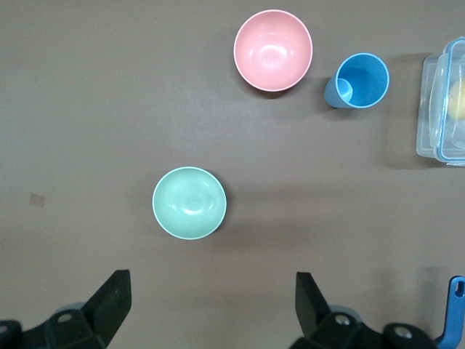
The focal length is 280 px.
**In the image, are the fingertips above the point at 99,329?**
Yes

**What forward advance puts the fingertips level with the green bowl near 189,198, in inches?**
16 inches

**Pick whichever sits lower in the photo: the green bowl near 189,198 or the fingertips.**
The fingertips

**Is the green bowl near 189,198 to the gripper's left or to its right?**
Left

